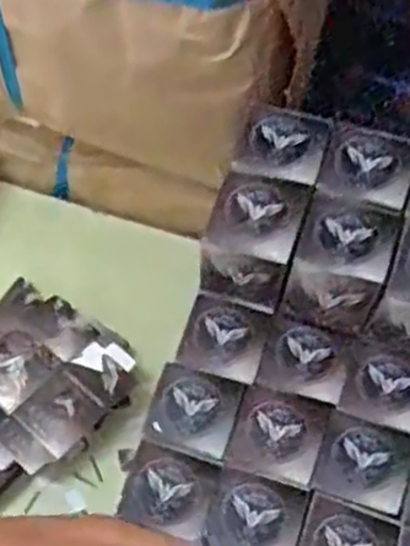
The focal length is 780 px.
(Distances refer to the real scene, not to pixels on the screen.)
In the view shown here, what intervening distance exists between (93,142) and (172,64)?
0.546 feet

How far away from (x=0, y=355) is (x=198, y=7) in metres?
0.312

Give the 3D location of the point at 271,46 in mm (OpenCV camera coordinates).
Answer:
(44, -154, 576)

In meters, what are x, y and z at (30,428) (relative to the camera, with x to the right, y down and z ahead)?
(-0.142, 0.126, 0.611)

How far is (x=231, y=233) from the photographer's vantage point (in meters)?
0.533

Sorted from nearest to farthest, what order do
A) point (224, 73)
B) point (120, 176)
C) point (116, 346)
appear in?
point (224, 73), point (116, 346), point (120, 176)

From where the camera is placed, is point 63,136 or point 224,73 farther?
point 63,136

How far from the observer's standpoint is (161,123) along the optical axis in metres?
0.653

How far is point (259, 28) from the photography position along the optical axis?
1.837ft

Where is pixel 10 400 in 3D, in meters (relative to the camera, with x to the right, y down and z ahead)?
(-0.163, 0.106, 0.631)

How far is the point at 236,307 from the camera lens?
57.3 centimetres

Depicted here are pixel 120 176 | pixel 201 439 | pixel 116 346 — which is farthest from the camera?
pixel 120 176

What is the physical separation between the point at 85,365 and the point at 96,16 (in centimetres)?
27.2

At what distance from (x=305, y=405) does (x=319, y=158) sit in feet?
0.557

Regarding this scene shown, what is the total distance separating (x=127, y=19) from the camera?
0.553m

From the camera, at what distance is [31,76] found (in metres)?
0.634

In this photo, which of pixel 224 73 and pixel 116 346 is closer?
pixel 224 73

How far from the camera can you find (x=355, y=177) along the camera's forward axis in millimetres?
556

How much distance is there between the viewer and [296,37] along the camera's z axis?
0.596 meters

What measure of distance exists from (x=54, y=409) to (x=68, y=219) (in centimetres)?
22.8

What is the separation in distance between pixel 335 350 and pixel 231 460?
4.43 inches

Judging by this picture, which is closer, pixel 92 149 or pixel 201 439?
pixel 201 439

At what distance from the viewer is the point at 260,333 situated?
0.567 m
